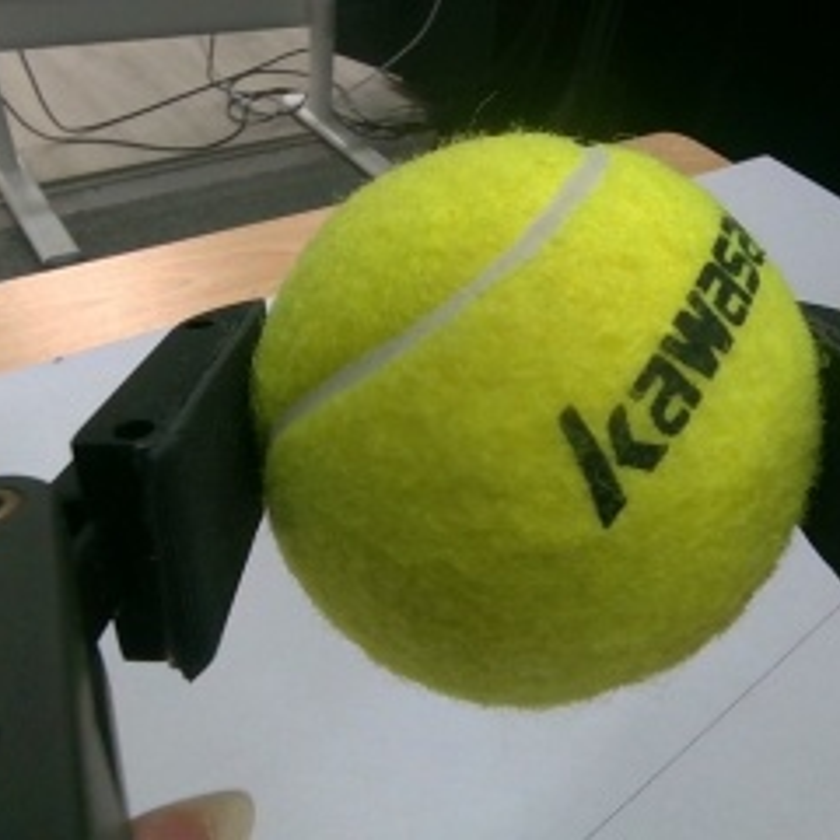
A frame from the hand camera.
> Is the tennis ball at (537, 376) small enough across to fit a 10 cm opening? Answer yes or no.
yes
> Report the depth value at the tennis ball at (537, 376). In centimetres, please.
7 cm
